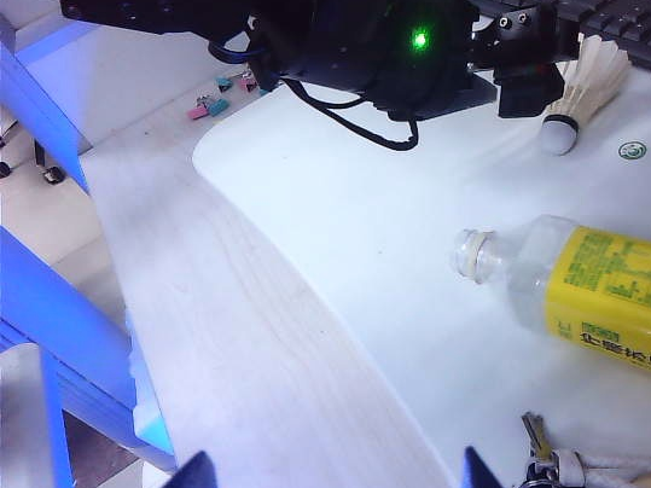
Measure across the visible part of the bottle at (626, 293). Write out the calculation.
Actual span ≈ 6.1 cm
Endpoints: (605, 353), (645, 242)
Span in the image = √((645 - 605)² + (353 - 242)²) = 118 px
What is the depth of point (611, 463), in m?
0.27
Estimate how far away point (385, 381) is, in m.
0.34
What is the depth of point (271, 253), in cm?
52.1
